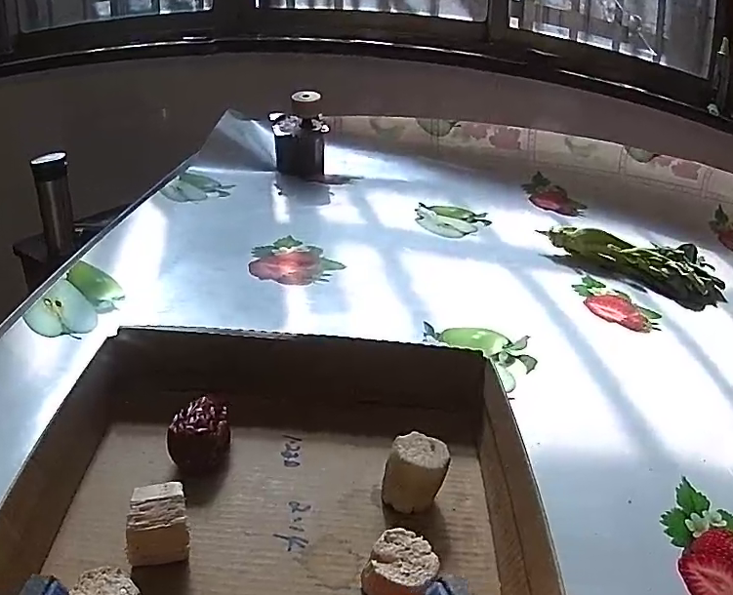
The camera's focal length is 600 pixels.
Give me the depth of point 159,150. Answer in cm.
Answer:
135.4
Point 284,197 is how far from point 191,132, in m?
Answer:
0.839
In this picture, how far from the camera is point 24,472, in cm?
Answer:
20.3
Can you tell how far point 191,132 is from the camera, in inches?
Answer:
52.5
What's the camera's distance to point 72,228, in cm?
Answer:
110.4
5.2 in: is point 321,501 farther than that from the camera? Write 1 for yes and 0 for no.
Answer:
1
